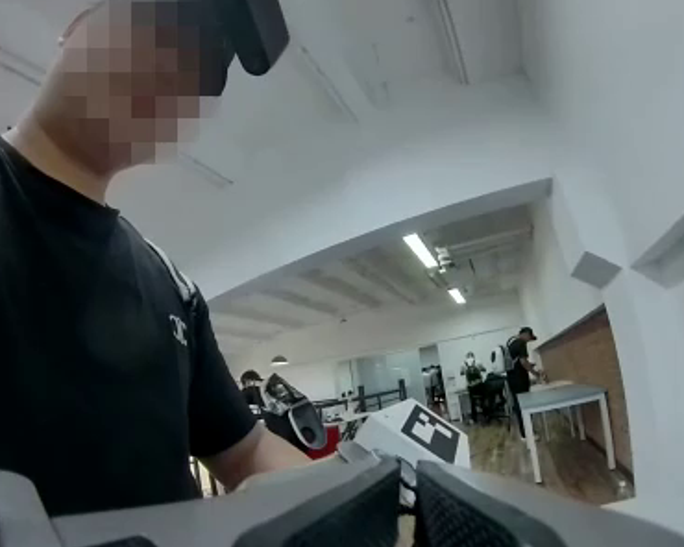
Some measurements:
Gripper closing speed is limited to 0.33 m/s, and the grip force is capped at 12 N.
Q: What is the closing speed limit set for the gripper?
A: The gripper's closing speed is limited to 0.33 m/s.
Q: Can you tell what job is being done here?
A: A person in a black T-shirt seems to be working with or holding the gripper device, but the exact task isn't clear.
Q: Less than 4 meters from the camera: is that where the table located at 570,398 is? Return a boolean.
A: True
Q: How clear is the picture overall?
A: The picture is somewhat soft and grainy, and the person's face nearby is pixelated.
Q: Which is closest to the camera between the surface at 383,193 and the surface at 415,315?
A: The surface at 383,193
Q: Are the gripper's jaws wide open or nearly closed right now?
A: Nearly closed.
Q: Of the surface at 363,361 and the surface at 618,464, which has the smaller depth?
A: The surface at 618,464
